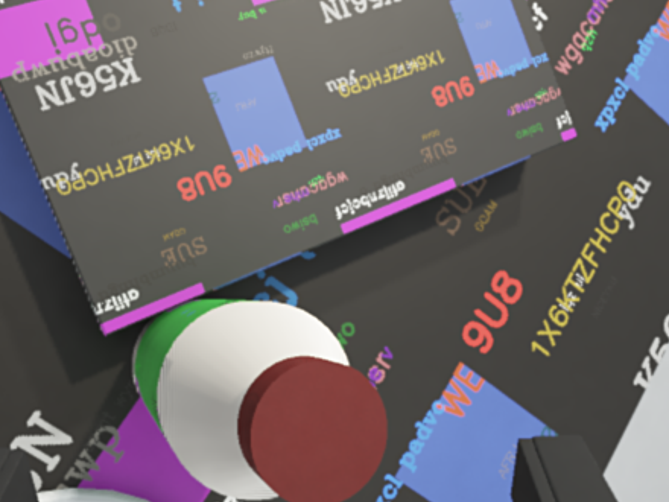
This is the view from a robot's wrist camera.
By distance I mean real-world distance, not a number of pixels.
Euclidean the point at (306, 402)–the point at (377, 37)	19 centimetres
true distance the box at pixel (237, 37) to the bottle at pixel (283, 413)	18 centimetres
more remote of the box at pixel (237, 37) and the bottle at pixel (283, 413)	the box
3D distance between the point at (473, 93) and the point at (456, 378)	13 centimetres
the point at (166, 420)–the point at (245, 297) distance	13 centimetres
